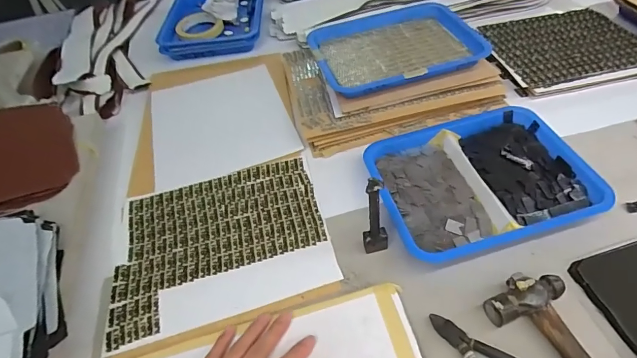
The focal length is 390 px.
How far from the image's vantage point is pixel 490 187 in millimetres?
525

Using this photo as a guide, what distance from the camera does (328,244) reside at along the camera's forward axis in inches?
20.27

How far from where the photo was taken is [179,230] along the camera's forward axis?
0.556m

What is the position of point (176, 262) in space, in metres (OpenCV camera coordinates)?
(-0.183, 0.109, 0.522)

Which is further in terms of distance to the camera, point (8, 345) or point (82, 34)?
point (82, 34)

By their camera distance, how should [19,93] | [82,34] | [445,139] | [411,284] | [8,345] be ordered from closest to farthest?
[8,345]
[411,284]
[445,139]
[19,93]
[82,34]

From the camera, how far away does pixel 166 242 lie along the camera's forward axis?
0.546m

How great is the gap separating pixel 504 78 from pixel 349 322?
507 mm

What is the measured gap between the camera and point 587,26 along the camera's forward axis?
2.444 ft

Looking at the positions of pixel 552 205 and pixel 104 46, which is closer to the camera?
pixel 552 205

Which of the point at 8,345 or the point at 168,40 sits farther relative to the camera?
the point at 168,40

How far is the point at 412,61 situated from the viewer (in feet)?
2.166

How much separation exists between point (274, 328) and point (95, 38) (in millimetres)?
811

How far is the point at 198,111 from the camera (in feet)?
2.360

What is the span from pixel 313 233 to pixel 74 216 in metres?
0.311

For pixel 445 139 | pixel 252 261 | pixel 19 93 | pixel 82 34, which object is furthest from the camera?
pixel 82 34

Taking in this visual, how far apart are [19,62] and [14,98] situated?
0.149 m

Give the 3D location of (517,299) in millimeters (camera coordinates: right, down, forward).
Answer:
(215, 130, 409)

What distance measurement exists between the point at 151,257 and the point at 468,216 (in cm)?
42.1

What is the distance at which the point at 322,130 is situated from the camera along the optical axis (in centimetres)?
61.8

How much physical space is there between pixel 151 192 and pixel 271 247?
0.727 feet

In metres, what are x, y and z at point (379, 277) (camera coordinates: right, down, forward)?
(0.075, 0.120, 0.476)

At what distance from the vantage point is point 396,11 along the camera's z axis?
2.536 ft
